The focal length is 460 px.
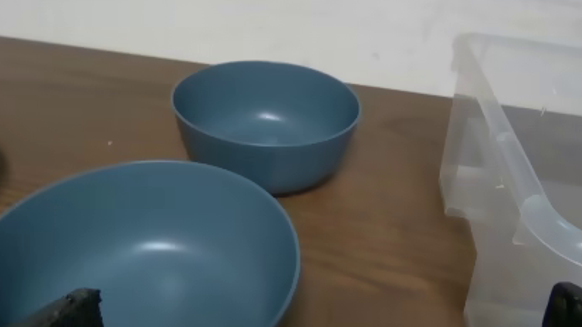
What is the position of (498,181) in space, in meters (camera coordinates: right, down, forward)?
(0.110, 0.009, 0.240)

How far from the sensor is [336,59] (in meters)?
0.591

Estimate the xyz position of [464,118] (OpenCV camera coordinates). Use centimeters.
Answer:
(13.4, -3.5, 34.8)

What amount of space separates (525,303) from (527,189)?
0.186ft

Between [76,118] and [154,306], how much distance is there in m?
0.266

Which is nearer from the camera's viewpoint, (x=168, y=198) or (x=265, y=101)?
(x=168, y=198)

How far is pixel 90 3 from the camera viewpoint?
1.961ft

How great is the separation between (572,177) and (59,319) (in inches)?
18.42

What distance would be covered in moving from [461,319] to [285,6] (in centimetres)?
41.2

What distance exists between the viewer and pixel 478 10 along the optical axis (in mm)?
530

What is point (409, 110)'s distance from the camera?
554 millimetres

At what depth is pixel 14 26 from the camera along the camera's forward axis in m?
0.630

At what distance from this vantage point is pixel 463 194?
37.4 centimetres

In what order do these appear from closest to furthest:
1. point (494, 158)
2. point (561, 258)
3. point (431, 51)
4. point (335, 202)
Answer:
point (561, 258)
point (494, 158)
point (335, 202)
point (431, 51)

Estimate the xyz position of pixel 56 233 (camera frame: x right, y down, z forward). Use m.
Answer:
(-0.142, 0.042, 0.288)

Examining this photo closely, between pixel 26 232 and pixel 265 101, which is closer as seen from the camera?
pixel 26 232

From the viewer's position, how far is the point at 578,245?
0.567ft

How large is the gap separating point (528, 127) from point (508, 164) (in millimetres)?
222

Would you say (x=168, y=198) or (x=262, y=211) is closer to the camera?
(x=262, y=211)

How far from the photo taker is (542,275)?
0.642ft

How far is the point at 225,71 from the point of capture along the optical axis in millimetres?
459

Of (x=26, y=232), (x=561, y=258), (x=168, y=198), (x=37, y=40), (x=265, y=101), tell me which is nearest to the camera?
(x=561, y=258)

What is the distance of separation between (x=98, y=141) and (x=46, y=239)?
0.585ft
